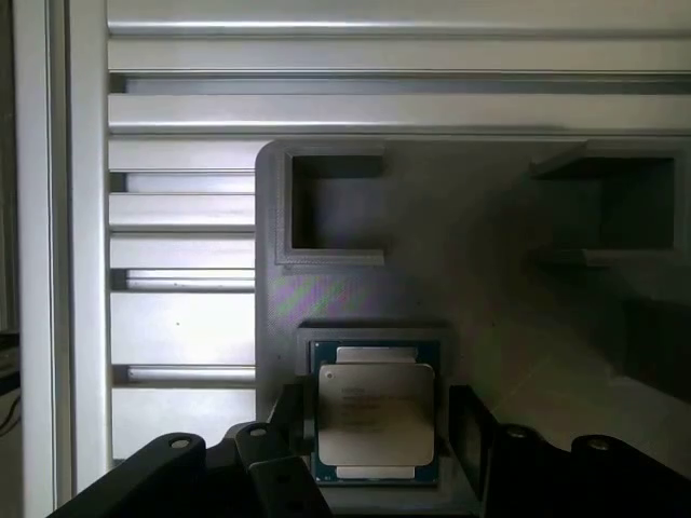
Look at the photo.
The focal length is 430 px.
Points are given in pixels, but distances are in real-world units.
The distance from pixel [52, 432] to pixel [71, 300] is five centimetres.
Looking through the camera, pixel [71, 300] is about seventeen centimetres away.
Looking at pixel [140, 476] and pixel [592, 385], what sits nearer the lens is pixel [140, 476].
